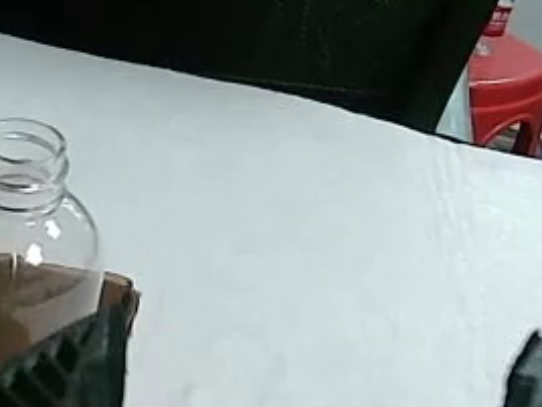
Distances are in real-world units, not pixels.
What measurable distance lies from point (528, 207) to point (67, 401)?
1.168 ft

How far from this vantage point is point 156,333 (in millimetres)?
312

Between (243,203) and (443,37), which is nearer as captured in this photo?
(243,203)

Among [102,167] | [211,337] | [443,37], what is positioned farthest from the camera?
[443,37]

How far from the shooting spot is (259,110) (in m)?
0.45

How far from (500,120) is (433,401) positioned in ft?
3.97

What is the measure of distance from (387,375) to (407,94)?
361 millimetres

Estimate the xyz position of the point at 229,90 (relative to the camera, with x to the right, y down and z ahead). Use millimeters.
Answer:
(-21, -58, 461)

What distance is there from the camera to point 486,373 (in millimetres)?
334

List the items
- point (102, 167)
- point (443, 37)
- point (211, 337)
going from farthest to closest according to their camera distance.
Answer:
point (443, 37) > point (102, 167) > point (211, 337)

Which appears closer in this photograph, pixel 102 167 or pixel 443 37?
pixel 102 167

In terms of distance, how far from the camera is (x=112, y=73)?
1.479ft

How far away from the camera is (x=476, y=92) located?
1.40 metres

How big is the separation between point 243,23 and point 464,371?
1.123ft

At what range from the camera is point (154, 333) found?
31.1 centimetres

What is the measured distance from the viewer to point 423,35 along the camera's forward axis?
616mm

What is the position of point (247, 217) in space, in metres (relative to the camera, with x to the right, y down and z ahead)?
(-0.010, 0.006, 0.377)

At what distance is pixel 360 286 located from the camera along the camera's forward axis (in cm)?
35.9

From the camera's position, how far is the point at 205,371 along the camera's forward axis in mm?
303

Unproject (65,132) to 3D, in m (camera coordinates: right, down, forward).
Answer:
(-0.091, -0.032, 0.398)

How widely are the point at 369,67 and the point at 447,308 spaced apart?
0.31 meters

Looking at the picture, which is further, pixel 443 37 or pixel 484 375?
pixel 443 37

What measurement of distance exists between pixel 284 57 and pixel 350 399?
0.37m
